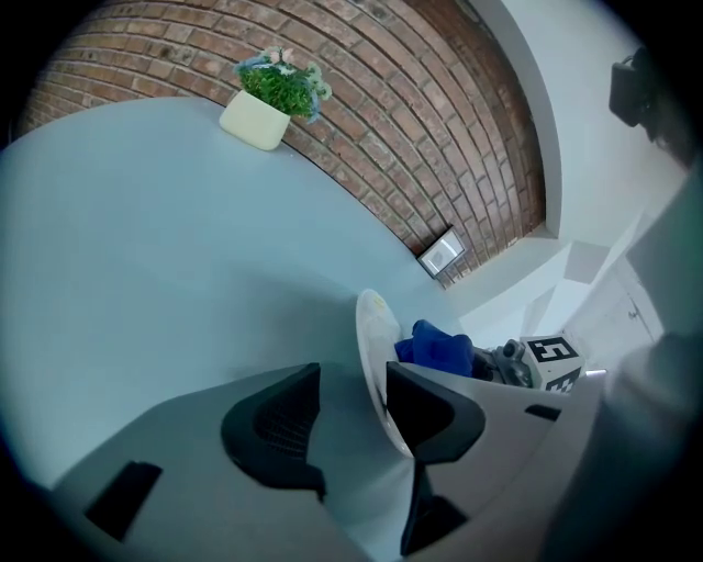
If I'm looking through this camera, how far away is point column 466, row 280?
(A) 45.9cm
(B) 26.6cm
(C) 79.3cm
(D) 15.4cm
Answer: C
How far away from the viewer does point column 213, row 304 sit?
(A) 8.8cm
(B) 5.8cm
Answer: A
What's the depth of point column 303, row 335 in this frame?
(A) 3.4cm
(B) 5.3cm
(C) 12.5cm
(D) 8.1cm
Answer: C
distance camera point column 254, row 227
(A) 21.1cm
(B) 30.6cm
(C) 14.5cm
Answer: C
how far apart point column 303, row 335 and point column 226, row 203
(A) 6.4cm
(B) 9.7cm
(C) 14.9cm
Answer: C
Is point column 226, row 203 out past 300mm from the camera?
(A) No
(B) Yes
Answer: A
